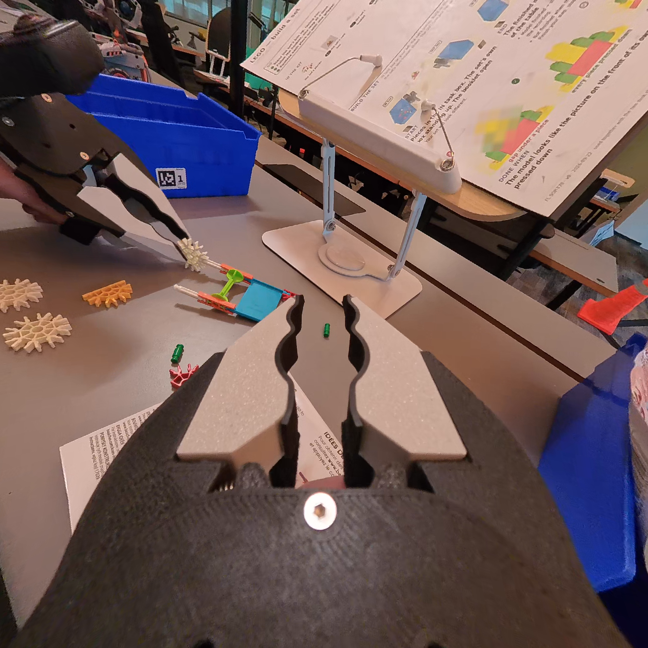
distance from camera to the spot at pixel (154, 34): 189.9 cm
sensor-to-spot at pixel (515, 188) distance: 22.7 cm
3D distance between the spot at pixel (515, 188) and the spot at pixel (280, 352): 25.1 cm
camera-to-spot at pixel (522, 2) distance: 26.5 cm
